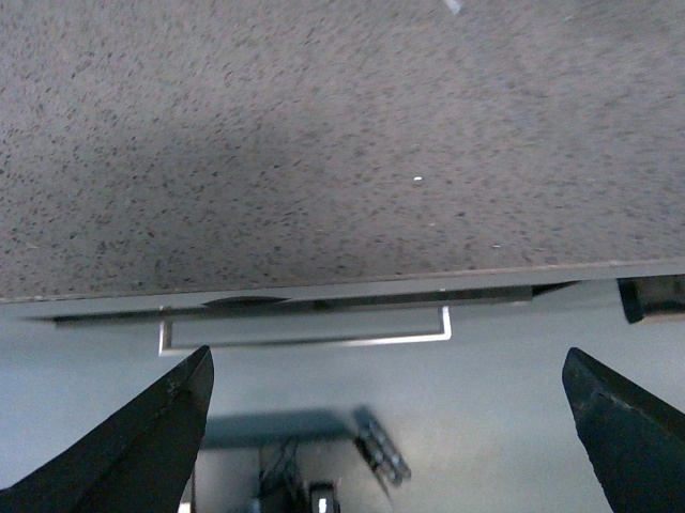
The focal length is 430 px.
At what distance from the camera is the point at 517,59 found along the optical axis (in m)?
0.22

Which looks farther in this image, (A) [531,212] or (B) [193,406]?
(A) [531,212]

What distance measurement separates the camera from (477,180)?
0.675 ft

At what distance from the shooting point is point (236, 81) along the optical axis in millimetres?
215

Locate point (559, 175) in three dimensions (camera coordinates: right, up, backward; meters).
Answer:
(0.106, 0.042, -0.208)

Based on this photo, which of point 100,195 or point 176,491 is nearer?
point 176,491

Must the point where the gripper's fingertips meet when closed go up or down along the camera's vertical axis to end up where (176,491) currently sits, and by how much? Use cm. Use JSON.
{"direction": "down", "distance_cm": 2.3}

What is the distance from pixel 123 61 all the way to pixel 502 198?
0.667ft

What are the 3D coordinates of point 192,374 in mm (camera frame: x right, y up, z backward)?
(-31, -23, -88)

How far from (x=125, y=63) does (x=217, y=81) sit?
0.162ft

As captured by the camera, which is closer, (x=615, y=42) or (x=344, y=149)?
(x=344, y=149)

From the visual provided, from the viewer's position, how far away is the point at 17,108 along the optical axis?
0.21 meters

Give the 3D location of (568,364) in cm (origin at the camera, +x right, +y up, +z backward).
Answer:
(5.2, -2.4, -9.8)

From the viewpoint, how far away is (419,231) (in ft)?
0.65

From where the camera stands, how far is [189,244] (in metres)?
0.20

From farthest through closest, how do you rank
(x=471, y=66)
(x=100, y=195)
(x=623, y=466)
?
(x=471, y=66) > (x=100, y=195) > (x=623, y=466)

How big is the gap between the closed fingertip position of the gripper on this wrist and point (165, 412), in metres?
0.05

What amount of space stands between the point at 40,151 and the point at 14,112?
0.086ft

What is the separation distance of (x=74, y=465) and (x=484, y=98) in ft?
0.73

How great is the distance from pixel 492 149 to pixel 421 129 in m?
0.04

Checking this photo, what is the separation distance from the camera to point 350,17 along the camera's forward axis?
0.741ft

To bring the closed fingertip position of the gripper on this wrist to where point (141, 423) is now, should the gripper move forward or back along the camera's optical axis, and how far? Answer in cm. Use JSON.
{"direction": "back", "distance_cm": 2.7}

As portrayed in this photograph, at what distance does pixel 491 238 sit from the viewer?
0.653ft

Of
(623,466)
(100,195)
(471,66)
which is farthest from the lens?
(471,66)

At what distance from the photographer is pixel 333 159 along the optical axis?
206 mm

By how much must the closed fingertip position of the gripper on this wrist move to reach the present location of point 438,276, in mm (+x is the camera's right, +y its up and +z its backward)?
(36, 16, -95)

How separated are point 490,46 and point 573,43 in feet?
0.15
